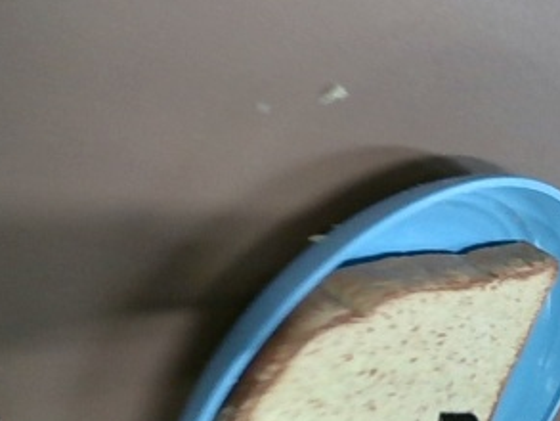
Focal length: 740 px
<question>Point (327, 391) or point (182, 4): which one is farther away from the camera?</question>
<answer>point (327, 391)</answer>
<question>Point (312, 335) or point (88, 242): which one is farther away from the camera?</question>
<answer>point (312, 335)</answer>
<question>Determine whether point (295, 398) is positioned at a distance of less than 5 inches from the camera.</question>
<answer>no</answer>
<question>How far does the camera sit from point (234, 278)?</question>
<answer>9.0 inches</answer>
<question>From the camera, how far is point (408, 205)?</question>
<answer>8.6 inches</answer>
